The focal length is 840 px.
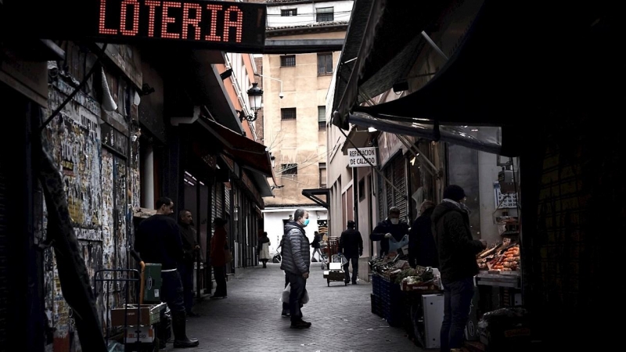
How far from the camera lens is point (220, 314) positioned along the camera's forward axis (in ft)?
48.0

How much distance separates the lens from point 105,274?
1034cm

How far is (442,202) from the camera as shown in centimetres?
857

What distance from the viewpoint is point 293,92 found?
53.8m

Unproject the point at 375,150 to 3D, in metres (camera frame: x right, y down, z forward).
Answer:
(1.75, -0.71, 23.25)

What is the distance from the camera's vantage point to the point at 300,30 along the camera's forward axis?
167 feet

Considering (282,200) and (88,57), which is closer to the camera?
(88,57)

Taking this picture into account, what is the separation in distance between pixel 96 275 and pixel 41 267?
1260mm

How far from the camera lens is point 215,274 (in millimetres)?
18281

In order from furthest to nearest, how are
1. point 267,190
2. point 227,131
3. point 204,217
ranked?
point 267,190 → point 204,217 → point 227,131

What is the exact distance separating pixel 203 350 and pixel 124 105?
148 inches

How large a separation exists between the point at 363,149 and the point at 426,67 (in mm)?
10618

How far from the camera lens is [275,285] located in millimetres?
23641

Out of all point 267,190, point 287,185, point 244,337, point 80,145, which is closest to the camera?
point 80,145

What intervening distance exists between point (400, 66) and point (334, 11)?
41166 millimetres

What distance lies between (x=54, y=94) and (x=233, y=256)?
23.1m

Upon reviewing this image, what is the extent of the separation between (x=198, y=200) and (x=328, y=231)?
29.5m

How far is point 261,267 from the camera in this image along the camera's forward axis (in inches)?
1553

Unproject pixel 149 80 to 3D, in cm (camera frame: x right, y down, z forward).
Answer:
(-279, -162, 1431)

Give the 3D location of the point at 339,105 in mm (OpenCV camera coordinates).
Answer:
(295, -774, 9156)

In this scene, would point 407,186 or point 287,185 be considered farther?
point 287,185

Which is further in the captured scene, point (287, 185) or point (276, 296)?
point (287, 185)

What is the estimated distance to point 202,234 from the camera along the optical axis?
69.3 ft
